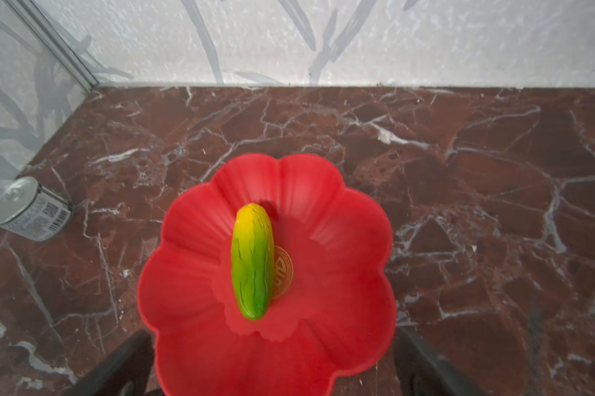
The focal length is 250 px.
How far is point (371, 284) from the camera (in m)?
0.218
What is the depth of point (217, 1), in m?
0.407
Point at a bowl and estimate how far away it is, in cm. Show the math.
Location: (263, 367)
Opposite edges: (138, 286), (390, 286)
Size in pixels = 390 − 138 = 252 px
Real size ≈ 24.2 cm
Distance from the camera = focal length × real size / size in pixels = 250 × 24.2 / 252 = 24.0 cm
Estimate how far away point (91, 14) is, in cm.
49.9
